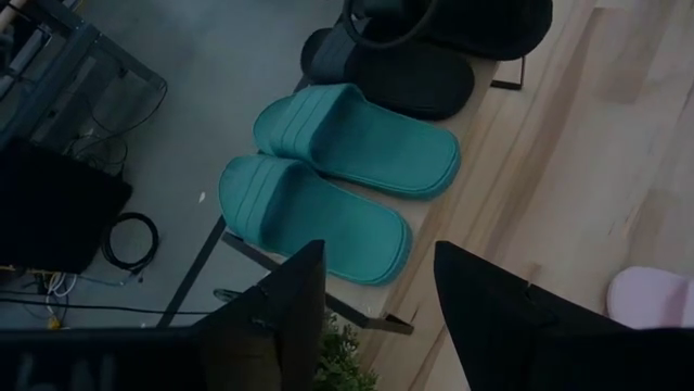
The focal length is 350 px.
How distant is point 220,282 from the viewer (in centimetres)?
163.7

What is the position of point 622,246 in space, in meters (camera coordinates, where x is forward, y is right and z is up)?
(0.403, 0.318, -0.055)

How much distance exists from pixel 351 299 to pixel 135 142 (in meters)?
2.46

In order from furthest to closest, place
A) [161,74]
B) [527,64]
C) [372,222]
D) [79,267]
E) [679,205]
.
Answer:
1. [161,74]
2. [79,267]
3. [527,64]
4. [679,205]
5. [372,222]

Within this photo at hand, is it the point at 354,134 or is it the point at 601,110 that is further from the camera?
the point at 601,110

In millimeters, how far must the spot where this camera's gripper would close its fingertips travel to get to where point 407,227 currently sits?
232

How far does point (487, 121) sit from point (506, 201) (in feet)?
0.43

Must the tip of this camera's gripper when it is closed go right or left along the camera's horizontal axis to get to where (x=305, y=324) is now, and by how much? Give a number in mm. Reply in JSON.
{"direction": "left", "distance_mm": 20}

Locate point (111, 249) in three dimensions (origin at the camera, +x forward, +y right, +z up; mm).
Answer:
(1961, -1344, -285)

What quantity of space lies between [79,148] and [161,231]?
880 mm

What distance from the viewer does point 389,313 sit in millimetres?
479

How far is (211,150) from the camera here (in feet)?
6.53

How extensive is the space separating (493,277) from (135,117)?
2817 millimetres

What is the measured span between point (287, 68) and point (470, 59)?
178.1 cm

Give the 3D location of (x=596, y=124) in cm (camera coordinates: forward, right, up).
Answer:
(46.2, 32.9, 9.9)

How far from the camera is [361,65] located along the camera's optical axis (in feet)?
1.34

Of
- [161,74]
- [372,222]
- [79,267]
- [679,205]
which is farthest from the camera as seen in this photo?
[161,74]

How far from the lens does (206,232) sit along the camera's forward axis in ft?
5.84

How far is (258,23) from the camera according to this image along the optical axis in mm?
2254

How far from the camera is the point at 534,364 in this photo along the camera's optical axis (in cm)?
5.9

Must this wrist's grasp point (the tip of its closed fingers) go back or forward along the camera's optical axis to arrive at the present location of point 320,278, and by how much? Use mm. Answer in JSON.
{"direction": "back", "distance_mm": 19}

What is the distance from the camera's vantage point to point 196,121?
2.13 metres

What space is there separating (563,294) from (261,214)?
1.175ft

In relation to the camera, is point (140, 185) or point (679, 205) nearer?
point (679, 205)

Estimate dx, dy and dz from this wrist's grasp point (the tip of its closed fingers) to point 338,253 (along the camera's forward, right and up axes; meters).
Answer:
(0.240, -0.021, -0.035)

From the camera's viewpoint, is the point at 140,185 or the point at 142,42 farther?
the point at 142,42

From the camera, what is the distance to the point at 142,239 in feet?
6.26
